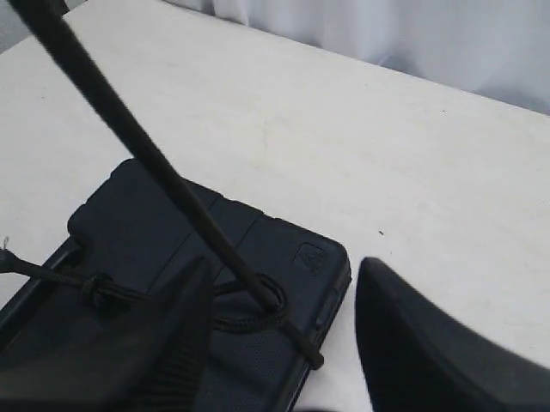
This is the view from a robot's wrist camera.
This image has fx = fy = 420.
Q: Which lies at the greater depth: point (x=206, y=121) or point (x=61, y=371)?
A: Point (x=206, y=121) is farther.
Q: Of point (x=453, y=132) and point (x=537, y=326), which has the smaller depth?
A: Point (x=537, y=326) is closest.
Q: Quick one: depth of point (x=430, y=100)?
A: Approximately 46.8 centimeters.
Q: How far from point (x=519, y=49) is point (x=430, y=100)?
A: 9.4 centimeters
